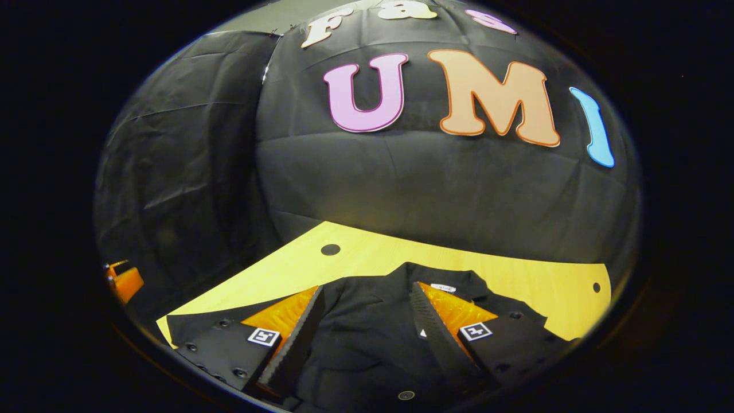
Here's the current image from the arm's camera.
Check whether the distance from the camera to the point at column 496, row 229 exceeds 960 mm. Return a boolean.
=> false
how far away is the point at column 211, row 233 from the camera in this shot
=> around 64.6 cm
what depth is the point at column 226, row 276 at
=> around 73.1 cm
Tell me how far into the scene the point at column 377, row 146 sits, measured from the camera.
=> around 49.4 cm
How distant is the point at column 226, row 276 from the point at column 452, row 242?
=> around 100.5 cm
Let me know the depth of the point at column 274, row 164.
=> around 70.8 cm
